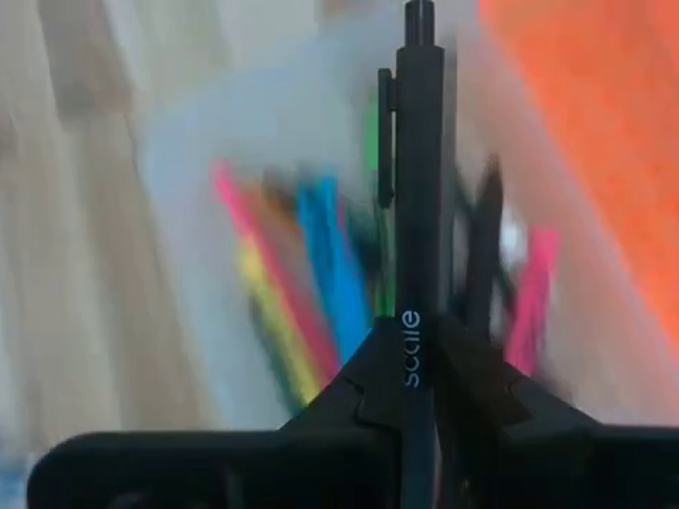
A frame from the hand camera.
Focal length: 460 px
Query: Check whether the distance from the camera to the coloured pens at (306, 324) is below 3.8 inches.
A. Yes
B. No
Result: B
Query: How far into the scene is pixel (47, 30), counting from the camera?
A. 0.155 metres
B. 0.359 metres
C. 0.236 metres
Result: C
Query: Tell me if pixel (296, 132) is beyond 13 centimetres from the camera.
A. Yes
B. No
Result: A
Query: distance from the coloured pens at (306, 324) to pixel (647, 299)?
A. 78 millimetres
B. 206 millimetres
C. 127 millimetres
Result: C
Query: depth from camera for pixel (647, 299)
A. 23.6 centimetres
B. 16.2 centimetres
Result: B
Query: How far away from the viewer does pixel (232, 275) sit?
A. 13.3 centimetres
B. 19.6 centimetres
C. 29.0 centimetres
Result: B
